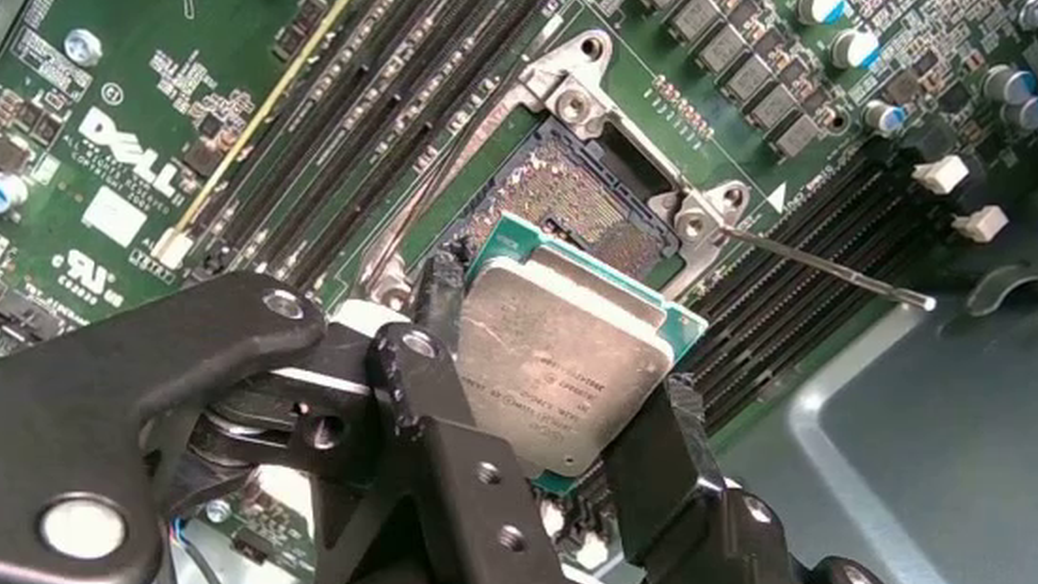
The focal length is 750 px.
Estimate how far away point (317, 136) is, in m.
0.189
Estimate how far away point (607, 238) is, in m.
0.207
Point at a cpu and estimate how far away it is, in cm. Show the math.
Location: (567, 373)
Edges: (464, 295), (639, 407)
Span in the image = sqrt((639 - 464)^2 + (407 - 295)^2) = 208 px
Real span: about 4.0 cm
Depth = focal length * real span / span in the image = 750 * 4.0 / 208 = 14.4 cm
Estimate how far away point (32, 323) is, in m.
0.211
